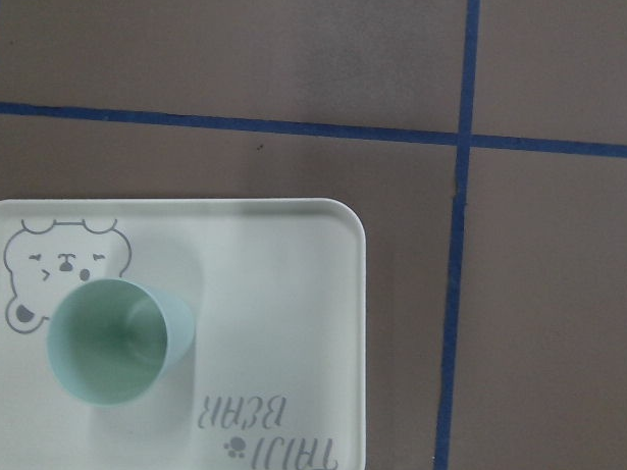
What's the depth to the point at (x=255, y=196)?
14.6 inches
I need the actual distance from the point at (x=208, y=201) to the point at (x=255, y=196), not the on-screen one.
1.4 inches
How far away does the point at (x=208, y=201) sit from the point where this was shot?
14.2 inches
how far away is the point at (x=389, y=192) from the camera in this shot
14.4 inches
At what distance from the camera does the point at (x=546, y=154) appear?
14.3 inches
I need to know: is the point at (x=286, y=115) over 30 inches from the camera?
no
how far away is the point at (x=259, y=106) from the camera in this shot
14.9 inches
